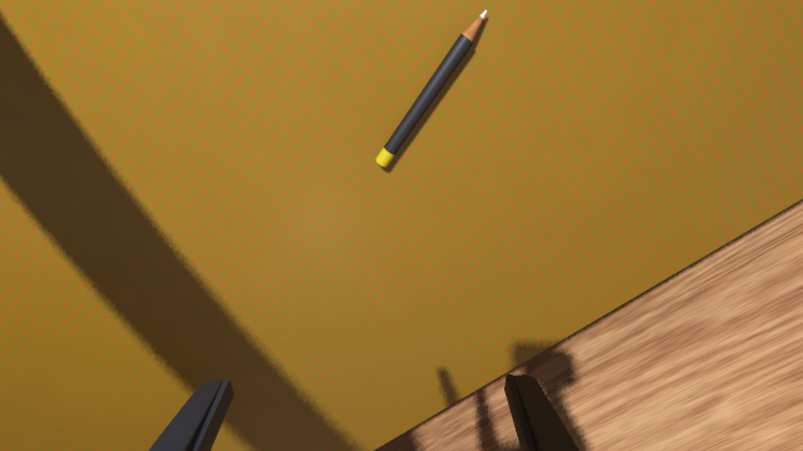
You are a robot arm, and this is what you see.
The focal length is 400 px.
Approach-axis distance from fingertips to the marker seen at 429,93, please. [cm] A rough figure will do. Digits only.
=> 22
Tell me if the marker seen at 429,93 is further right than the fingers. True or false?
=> True
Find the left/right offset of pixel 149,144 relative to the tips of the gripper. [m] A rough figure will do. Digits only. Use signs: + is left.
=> +0.19
